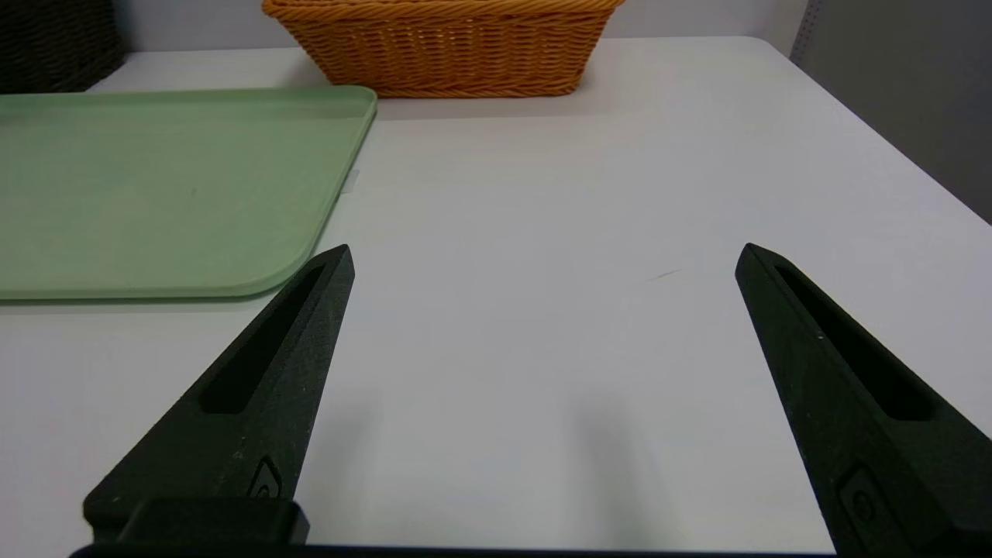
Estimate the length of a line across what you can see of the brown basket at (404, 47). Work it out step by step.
True size ≈ 24.1 cm
Opposite edges: (304, 48), (592, 48)
Apparent size = 592 - 304 = 288 px
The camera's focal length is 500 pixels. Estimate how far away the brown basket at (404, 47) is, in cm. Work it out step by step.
Depth = focal length * true size / apparent size = 500 * 24.1 / 288 = 41.8 cm
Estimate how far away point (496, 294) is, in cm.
26.0
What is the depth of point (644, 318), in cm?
24.5
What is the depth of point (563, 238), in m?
0.29
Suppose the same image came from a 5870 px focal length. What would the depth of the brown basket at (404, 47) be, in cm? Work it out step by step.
Depth = focal length * true size / apparent size = 5870 * 24.1 / 288 = 491.2 cm
